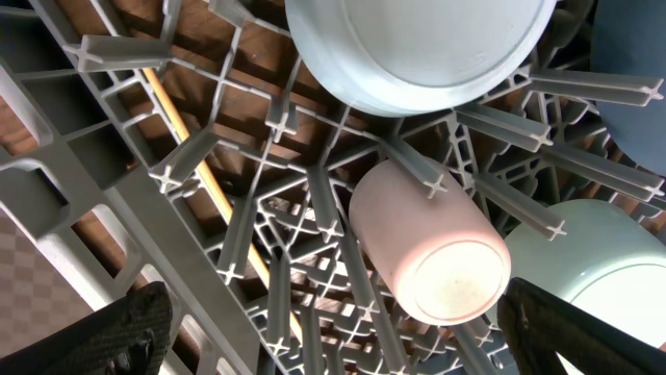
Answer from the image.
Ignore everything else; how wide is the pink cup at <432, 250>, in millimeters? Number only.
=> 59
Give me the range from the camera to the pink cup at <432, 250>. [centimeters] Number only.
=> 15.0
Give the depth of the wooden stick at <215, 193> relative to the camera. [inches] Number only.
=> 8.8
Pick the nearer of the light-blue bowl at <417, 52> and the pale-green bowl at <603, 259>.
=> light-blue bowl
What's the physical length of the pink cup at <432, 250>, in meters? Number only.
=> 0.099
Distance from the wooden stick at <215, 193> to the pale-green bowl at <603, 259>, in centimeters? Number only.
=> 23.2
